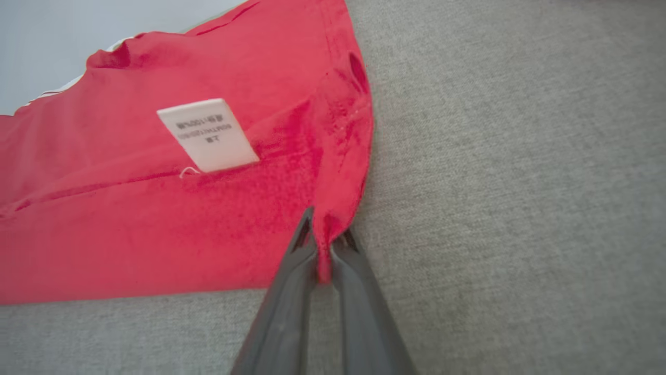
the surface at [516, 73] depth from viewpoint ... 11cm
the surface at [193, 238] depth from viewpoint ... 11cm
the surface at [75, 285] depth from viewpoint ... 12cm
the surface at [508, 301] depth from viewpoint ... 8cm
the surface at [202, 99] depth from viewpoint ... 16cm
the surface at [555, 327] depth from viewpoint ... 7cm
